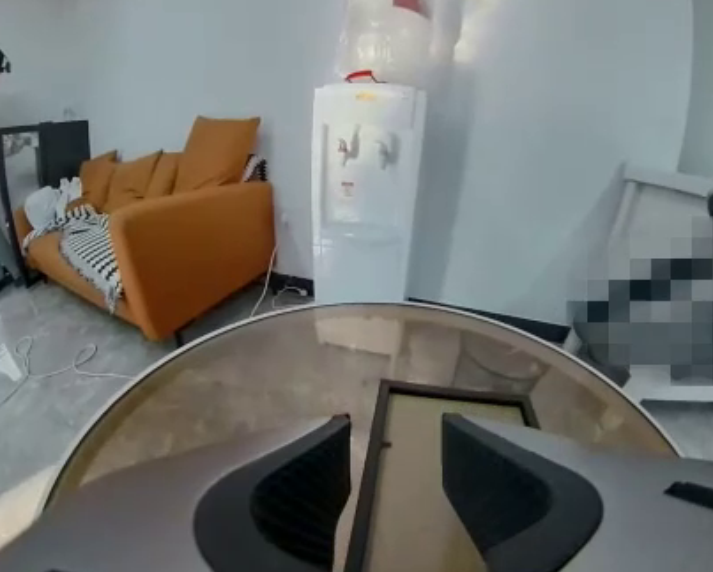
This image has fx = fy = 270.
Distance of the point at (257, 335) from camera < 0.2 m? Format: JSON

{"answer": false}

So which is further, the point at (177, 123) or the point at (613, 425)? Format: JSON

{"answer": "point at (177, 123)"}

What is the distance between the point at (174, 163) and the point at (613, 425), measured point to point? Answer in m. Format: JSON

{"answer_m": 1.665}

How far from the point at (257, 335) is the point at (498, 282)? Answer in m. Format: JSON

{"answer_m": 1.006}

